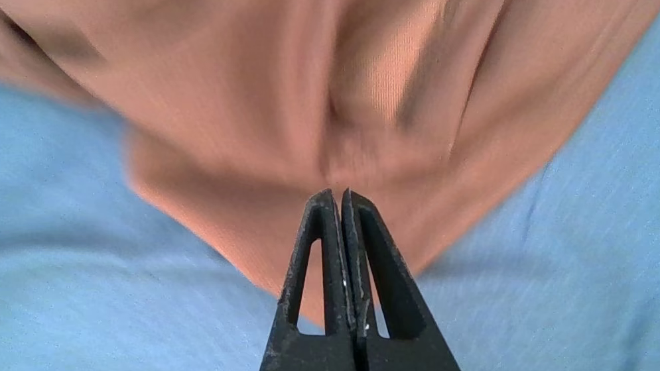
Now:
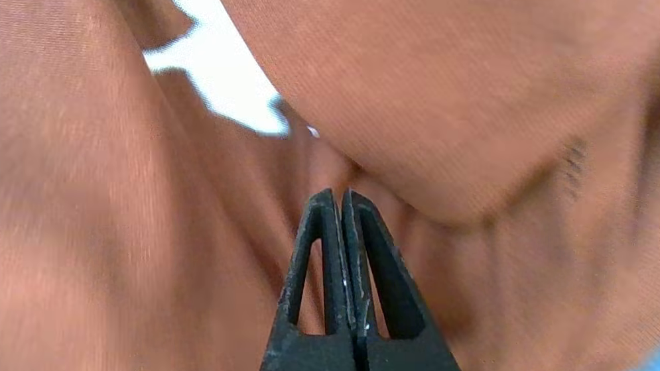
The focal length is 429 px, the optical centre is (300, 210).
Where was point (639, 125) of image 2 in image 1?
out of view
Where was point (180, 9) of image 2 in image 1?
out of view
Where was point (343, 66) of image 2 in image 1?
out of view
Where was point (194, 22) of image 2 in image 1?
out of view
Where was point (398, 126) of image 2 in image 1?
out of view
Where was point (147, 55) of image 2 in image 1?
out of view
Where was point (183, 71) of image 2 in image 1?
out of view
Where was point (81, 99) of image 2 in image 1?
out of view
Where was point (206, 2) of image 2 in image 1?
out of view
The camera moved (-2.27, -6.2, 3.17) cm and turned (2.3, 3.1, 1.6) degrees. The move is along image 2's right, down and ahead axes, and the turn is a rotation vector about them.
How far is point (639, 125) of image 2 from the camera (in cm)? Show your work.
Same point in image 1: out of view, so can't triangulate
Depth ≈ 12.5 cm
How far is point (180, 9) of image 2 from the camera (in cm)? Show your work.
Same point in image 1: out of view, so can't triangulate
Depth ≈ 14.5 cm
